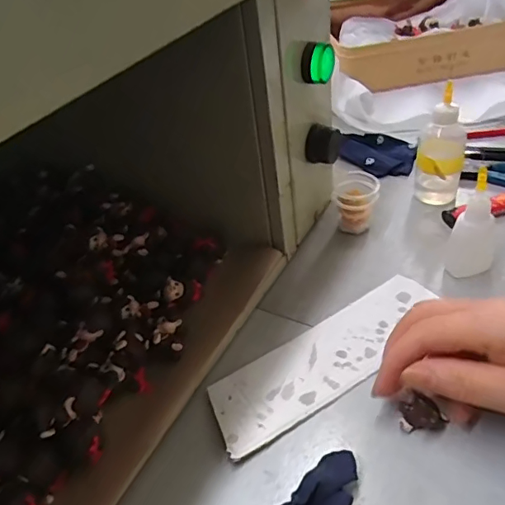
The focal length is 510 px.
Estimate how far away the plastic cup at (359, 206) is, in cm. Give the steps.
Opposite edges: (356, 170), (356, 234)
Actual span ≈ 5.5 cm
Apparent span = 234 − 170 = 64 px
Depth = focal length × actual span / apparent span = 510 × 5.5 / 64 = 43.8 cm
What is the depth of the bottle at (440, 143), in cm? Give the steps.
Opposite edges: (450, 81), (432, 205)
Actual span ≈ 10.8 cm
Apparent span = √((450 − 432)² + (205 − 81)²) = 125 px
Depth = focal length × actual span / apparent span = 510 × 10.8 / 125 = 44.1 cm
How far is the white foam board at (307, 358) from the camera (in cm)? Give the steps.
Opposite edges: (218, 426), (437, 296)
Actual span ≈ 17.3 cm
Apparent span = √((437 − 218)² + (426 − 296)²) = 255 px
Depth = focal length × actual span / apparent span = 510 × 17.3 / 255 = 34.6 cm
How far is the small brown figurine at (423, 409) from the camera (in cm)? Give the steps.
Opposite edges: (399, 420), (448, 420)
Actual span ≈ 2.8 cm
Apparent span = 448 − 399 = 49 px
Depth = focal length × actual span / apparent span = 510 × 2.8 / 49 = 29.1 cm
